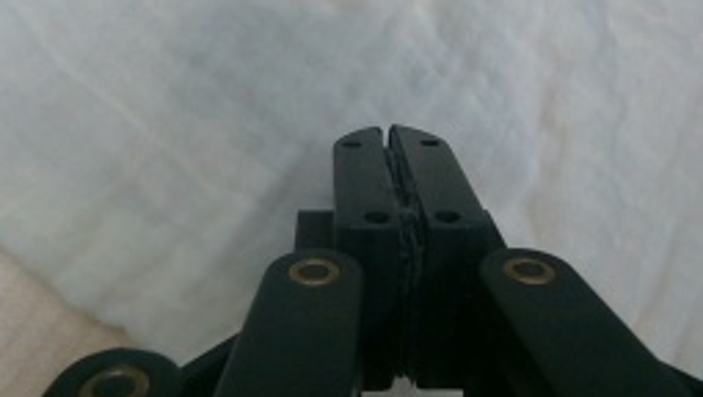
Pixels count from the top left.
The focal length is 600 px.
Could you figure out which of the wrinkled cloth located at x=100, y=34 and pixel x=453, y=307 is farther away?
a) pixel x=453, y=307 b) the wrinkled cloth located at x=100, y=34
b

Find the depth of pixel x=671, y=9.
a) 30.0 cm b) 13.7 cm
b

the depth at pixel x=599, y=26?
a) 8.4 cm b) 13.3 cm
b

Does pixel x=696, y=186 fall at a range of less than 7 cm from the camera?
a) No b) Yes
a

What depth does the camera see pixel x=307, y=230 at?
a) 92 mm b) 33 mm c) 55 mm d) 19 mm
a

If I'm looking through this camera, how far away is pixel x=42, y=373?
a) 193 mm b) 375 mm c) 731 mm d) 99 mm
d

